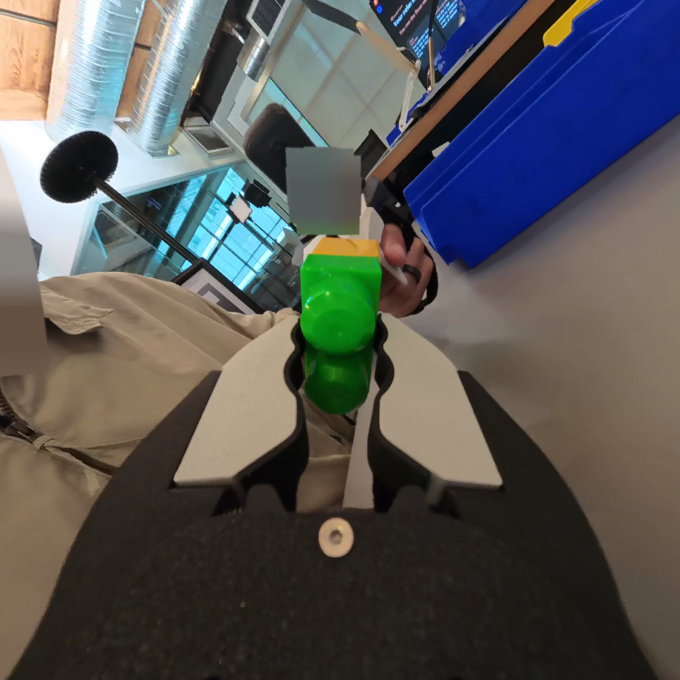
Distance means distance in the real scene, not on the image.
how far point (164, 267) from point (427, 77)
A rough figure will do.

3.9m

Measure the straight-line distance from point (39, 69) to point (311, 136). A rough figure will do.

3.2m

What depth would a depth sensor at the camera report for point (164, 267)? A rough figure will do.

4.2m

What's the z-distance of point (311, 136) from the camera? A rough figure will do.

4.6m

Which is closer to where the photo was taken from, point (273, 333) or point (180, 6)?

Point (273, 333)

